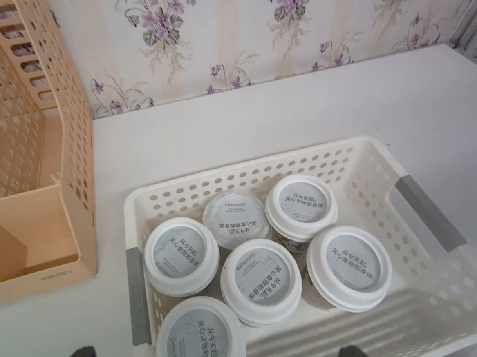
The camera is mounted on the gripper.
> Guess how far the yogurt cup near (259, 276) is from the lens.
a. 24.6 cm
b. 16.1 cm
a. 24.6 cm
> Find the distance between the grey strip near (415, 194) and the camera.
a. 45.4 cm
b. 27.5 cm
b. 27.5 cm
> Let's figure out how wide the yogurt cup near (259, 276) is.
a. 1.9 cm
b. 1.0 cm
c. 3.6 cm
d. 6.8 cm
d. 6.8 cm
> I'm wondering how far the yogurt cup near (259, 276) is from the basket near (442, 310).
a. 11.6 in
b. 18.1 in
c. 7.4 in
c. 7.4 in
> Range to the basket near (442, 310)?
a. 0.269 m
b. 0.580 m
a. 0.269 m
